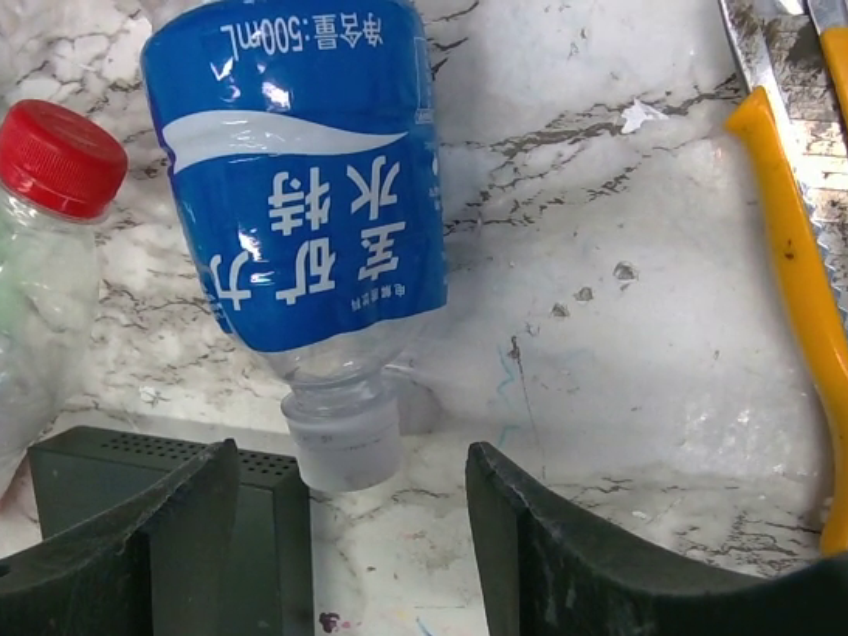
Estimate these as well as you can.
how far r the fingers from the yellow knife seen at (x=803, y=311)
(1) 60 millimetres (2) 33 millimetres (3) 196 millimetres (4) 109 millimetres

4

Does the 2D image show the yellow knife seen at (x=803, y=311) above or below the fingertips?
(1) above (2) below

1

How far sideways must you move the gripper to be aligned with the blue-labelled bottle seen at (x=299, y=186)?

9 millimetres left.

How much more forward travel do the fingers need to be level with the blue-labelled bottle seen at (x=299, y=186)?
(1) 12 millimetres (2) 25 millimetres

2

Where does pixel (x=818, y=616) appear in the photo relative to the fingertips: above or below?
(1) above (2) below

2

